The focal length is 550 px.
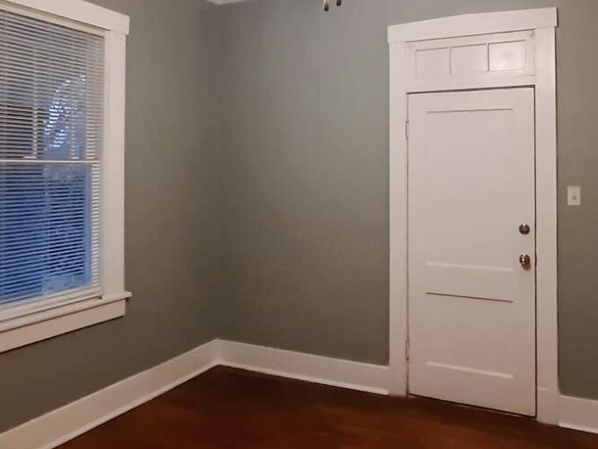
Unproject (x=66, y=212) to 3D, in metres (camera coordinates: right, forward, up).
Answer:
(-1.28, 3.12, 0.10)

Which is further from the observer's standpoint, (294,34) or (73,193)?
(294,34)

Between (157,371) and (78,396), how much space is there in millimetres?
592

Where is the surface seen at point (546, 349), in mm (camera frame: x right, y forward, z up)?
(1421, 3154, -681)

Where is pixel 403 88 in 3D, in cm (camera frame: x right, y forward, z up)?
(68, 338, 89)

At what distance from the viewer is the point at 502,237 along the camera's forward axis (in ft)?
10.5

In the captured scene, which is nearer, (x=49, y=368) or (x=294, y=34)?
(x=49, y=368)

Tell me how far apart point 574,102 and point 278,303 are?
2.33 m

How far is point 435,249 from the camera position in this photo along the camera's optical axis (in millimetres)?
3410

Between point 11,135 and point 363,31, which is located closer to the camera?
point 11,135

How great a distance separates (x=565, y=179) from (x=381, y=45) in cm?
140

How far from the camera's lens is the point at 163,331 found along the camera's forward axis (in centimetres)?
375

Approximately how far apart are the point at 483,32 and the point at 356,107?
0.93 metres

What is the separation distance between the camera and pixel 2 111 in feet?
8.87

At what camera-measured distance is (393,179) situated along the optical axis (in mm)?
3465

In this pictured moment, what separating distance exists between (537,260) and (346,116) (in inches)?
58.5

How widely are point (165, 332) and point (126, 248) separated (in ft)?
2.25

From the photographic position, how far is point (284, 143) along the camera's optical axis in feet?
12.6

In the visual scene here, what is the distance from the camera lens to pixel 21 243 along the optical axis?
2895mm

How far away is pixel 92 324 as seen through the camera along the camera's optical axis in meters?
3.23

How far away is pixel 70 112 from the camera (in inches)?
120
